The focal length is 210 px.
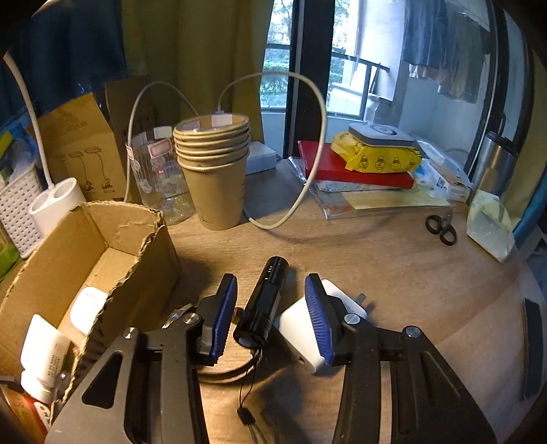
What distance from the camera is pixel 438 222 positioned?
0.786 feet

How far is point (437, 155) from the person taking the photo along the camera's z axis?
29.0cm

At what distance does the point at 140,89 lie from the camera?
19.3 centimetres

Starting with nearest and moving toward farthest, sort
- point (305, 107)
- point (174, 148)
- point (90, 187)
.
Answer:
point (174, 148)
point (90, 187)
point (305, 107)

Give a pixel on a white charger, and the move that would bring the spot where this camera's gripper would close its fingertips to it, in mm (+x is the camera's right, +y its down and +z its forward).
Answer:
[304,324], offset (21, 29, -4)

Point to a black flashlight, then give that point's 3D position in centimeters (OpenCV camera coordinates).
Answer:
[263, 303], at (-0.4, 5.1, 12.6)

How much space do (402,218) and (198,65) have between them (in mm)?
367

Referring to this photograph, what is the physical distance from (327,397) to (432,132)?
2.55 metres

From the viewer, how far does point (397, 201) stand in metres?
0.27

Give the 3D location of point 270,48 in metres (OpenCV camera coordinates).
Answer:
(0.006, -1.575, 1.413)

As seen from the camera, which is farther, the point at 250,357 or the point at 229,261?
the point at 229,261

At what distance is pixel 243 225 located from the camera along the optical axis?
236 mm

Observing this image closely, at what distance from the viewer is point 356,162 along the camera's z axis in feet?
0.83

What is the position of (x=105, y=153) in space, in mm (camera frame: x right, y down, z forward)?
(-193, -82, 182)

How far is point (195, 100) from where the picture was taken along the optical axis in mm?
272

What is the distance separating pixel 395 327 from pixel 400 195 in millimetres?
214

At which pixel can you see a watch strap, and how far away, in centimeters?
[229,374], 10.6 centimeters

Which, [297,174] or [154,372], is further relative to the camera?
[297,174]

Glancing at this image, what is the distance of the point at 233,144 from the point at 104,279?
0.18 metres

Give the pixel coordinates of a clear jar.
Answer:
(160, 178)

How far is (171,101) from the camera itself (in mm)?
261

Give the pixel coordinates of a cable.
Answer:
[315,165]
